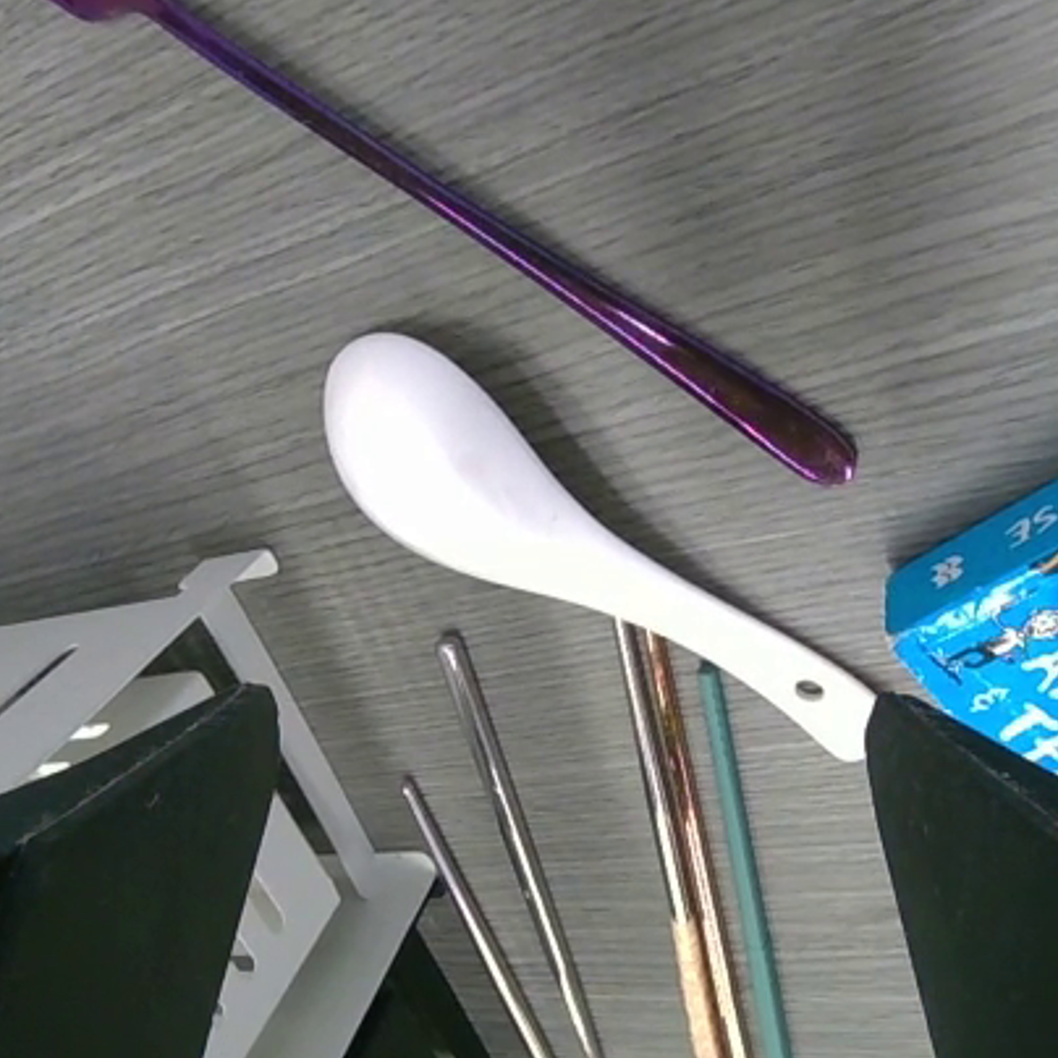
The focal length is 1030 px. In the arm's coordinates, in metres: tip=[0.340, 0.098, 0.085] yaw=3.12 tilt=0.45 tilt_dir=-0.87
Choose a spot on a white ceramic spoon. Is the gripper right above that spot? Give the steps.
White ceramic spoon: pixel (438, 467)
Where the gripper would land: (679, 503)
Gap right in the image ≈ -0.043 m
Gap up in the image ≈ 0.010 m
Image right, in the arm's axes = (cos(yaw), sin(yaw)) = (cos(3.12), sin(3.12)) = (-1.000, 0.022)
Image up, in the arm's axes = (-sin(yaw), cos(yaw)) = (-0.022, -1.000)
Move = gap right × image right + gap up × image up = -0.043 × (-1.000, 0.022) + 0.010 × (-0.022, -1.000) = (0.043, -0.011) m
New position = tip + move = (0.340, 0.098) + (0.043, -0.011) = (0.383, 0.087) m
Distance to move = √(0.043² + (-0.011)²) = 0.044 m
Lined up (within 0.02 m)? 0.044 ≥ 0.02, so no
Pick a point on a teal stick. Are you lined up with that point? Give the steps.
Teal stick: pixel (752, 912)
Where the gripper would land: (679, 503)
Gap right in the image ≈ 0.025 m
Gap up in the image ≈ -0.111 m
Image right, in the arm's axes = (cos(yaw), sin(yaw)) = (cos(3.12), sin(3.12)) = (-1.000, 0.022)
Image up, in the arm's axes = (-sin(yaw), cos(yaw)) = (-0.022, -1.000)
Move = gap right × image right + gap up × image up = 0.025 × (-1.000, 0.022) + (-0.111) × (-0.022, -1.000) = (-0.023, 0.112) m
New position = tip + move = (0.340, 0.098) + (-0.023, 0.112) = (0.317, 0.210) m
Distance to move = √((-0.023)² + 0.112²) = 0.114 m
Lined up (within 0.02 m)? 0.114 ≥ 0.02, so no
